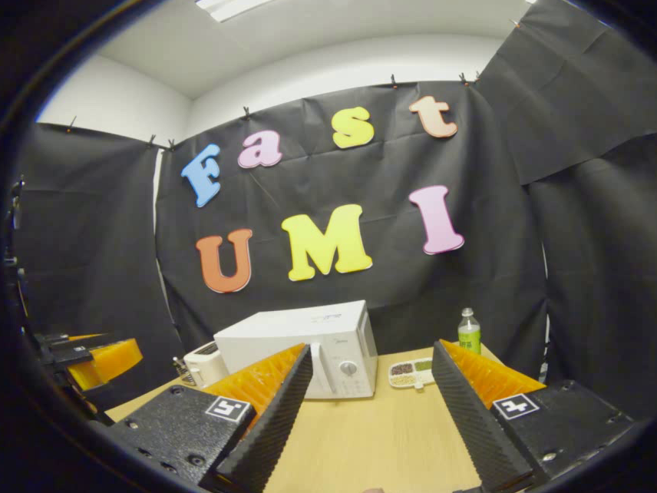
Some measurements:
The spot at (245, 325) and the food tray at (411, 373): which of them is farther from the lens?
spot at (245, 325)
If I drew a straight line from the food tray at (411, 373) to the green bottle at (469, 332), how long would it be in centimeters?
22.0
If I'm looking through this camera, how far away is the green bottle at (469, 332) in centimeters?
51.1
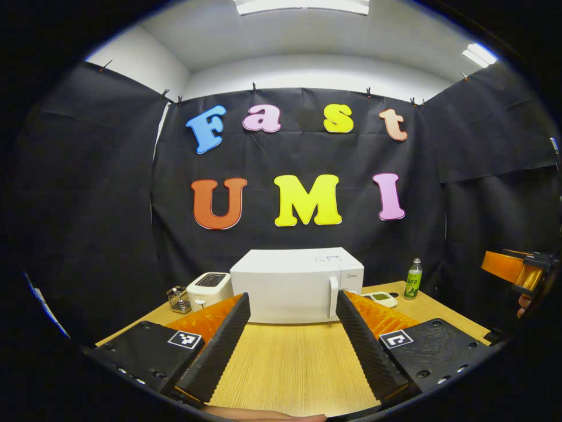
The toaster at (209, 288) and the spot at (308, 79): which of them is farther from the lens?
spot at (308, 79)
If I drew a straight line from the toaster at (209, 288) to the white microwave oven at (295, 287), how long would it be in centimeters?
26.6
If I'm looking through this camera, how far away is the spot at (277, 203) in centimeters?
88.8
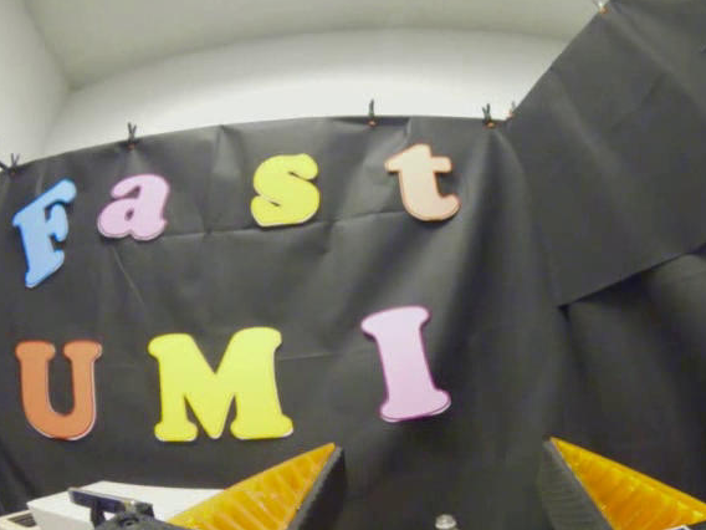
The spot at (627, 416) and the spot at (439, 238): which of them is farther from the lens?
spot at (439, 238)
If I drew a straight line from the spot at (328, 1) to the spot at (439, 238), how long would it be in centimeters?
151.9
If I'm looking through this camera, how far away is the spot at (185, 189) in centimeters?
102.8
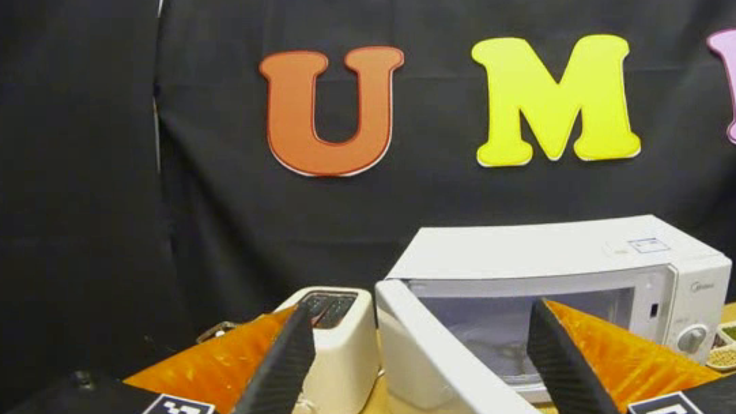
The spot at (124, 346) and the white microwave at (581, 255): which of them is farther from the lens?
spot at (124, 346)
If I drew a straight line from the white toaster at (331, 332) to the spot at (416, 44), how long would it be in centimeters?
59.8
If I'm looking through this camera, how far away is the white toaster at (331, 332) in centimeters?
49.5
